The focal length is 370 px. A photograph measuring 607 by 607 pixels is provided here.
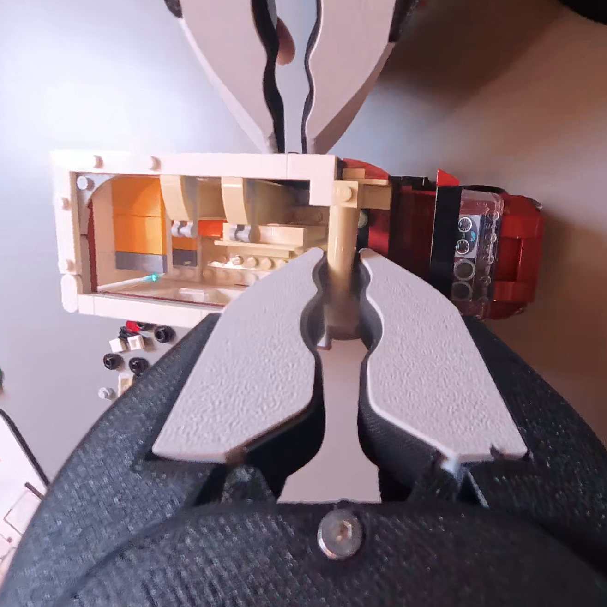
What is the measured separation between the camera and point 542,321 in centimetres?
16.4

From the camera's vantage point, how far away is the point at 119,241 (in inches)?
6.36

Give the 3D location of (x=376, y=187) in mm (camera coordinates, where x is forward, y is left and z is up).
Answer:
(123, -27, 41)

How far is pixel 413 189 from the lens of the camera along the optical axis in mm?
143

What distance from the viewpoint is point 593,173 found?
0.14 m

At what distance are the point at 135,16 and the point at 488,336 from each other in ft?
0.78

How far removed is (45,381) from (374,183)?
0.27 metres

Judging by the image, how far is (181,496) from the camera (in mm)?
62

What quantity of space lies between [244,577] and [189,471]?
2.1 cm

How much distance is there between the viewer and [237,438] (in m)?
0.07

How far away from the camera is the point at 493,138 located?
154 mm

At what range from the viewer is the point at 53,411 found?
284 mm

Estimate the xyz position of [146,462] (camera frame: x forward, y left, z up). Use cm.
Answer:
(6.7, 2.5, -2.6)

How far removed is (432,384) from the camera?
0.246 feet

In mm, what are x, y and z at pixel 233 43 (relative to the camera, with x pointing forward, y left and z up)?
(112, 20, 80)
